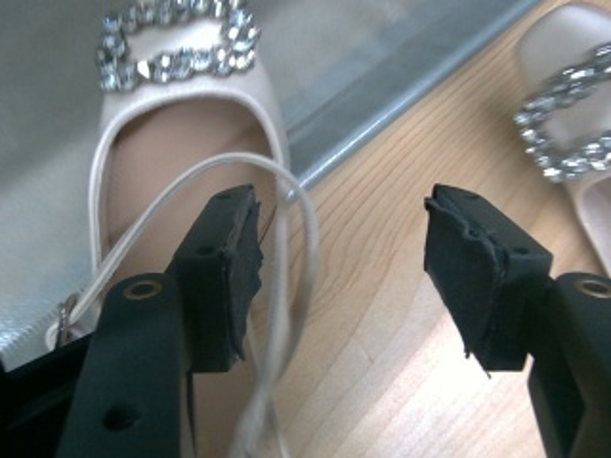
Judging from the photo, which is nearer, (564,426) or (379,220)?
(564,426)

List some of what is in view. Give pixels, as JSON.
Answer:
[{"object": "shoe", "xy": [188, 144]}]

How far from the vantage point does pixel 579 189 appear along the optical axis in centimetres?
17.6

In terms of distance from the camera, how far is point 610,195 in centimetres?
19.7

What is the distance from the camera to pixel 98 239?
0.596ft

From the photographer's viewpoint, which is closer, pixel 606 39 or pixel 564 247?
pixel 606 39

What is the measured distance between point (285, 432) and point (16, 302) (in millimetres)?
124

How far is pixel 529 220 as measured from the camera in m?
0.199

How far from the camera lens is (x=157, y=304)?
2.86 inches

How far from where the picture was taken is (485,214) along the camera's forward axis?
9.4 centimetres

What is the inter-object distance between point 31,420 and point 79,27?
0.679ft

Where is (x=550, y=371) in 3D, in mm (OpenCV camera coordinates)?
(42, 25, 70)

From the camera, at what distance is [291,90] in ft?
0.676

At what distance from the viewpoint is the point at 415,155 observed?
0.203 meters

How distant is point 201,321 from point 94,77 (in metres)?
0.172

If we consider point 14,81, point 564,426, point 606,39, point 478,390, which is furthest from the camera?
point 14,81

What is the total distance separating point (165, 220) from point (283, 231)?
0.053m

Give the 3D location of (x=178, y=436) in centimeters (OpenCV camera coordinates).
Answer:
(-1.5, 2.4, 4.9)
